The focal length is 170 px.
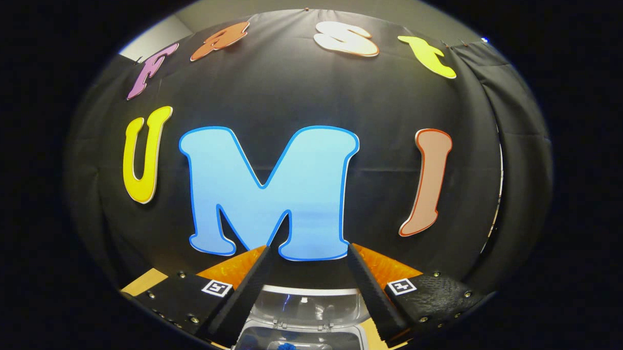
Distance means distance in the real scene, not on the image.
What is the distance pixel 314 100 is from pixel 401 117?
0.187 m

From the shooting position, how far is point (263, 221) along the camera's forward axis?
0.262m

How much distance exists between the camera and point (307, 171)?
26.4 centimetres

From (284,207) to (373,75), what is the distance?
1.221 ft

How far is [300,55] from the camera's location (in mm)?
276

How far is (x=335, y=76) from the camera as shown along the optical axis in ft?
0.915

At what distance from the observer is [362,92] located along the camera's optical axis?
0.926ft

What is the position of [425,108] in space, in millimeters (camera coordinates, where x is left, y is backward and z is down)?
(-279, -295, -186)

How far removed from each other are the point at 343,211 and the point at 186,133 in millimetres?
348

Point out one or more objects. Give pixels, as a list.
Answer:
- bin [307, 335]

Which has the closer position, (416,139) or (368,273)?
(368,273)

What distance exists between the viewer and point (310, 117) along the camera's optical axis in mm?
273

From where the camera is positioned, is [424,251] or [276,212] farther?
[424,251]

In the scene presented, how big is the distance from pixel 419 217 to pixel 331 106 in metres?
0.334

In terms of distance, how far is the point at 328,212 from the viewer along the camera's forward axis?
272mm

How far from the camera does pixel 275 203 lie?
0.859ft

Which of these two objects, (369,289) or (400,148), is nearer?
(369,289)

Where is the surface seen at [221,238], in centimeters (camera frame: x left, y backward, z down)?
(17.6, -26.1, 13.9)
